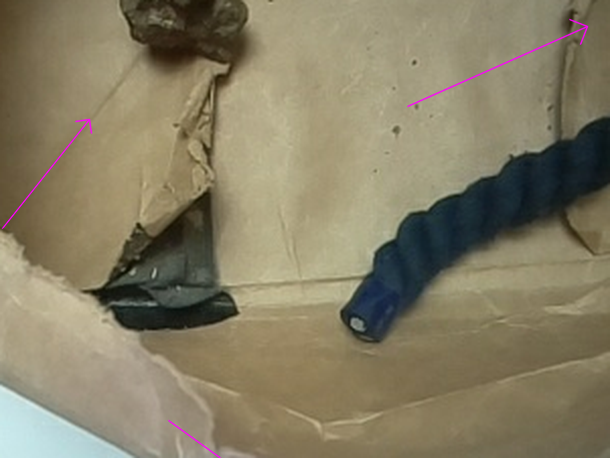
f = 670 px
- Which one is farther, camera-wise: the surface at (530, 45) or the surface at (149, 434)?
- It's the surface at (530, 45).
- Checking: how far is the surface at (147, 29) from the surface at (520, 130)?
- That's roughly 4.3 inches.
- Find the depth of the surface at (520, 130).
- I'd estimate 8.2 inches.
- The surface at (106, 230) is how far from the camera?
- 7.8 inches or so.
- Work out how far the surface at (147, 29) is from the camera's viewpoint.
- Depth: 7.2 inches.
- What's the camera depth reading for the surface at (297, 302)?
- 7.9 inches.
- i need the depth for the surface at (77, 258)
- 7.7 inches or so.
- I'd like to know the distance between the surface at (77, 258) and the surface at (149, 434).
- Estimated: 5.2 inches.
